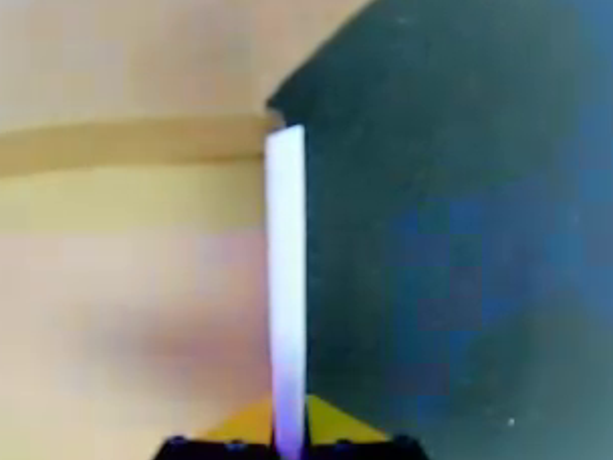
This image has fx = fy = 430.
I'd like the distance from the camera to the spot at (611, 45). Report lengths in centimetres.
10 centimetres.
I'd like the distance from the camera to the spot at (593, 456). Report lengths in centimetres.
12 centimetres.
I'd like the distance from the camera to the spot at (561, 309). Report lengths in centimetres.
11 centimetres.
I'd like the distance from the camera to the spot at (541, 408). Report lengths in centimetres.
12 centimetres.
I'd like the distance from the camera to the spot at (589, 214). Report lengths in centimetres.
11 centimetres.
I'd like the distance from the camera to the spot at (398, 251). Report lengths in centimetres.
11 centimetres.
